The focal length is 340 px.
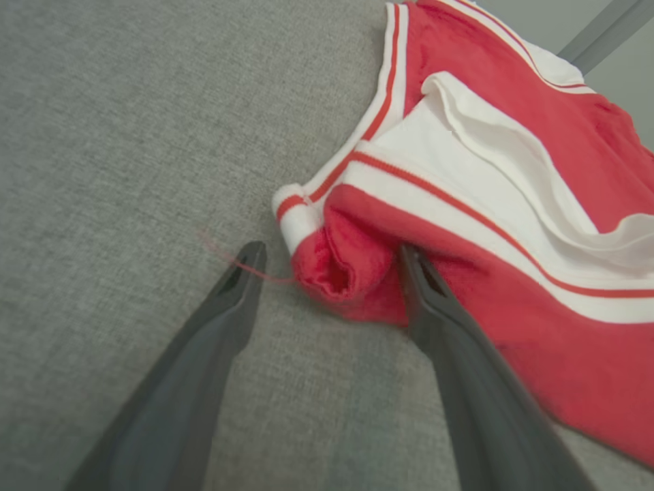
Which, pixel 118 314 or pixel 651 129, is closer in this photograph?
pixel 118 314

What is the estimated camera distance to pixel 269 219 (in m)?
0.104

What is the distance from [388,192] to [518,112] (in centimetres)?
13.9

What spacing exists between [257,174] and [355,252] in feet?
0.140

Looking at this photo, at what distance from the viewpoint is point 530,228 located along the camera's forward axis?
136 millimetres

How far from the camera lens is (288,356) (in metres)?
0.090

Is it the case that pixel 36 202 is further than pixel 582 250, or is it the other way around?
pixel 582 250

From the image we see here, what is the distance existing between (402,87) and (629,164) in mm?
189

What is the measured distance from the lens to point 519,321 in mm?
108

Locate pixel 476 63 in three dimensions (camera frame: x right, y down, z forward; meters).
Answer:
(0.090, -0.109, 0.193)

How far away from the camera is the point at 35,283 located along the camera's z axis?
75mm

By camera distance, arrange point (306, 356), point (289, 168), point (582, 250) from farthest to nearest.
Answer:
point (582, 250)
point (289, 168)
point (306, 356)

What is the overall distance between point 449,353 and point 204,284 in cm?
6.4

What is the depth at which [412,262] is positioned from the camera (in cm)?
9.5

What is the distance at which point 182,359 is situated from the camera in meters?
0.065

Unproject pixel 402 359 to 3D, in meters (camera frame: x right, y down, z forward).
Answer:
(0.023, 0.035, 0.102)

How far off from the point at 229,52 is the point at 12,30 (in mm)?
71

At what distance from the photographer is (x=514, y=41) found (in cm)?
22.4

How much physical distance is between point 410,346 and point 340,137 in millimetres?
81

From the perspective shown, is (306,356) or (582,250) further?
(582,250)

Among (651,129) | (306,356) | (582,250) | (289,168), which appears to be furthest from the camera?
(651,129)

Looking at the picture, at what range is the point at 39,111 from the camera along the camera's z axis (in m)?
0.090

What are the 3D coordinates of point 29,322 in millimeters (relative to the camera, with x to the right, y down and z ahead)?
(-68, 18, 72)
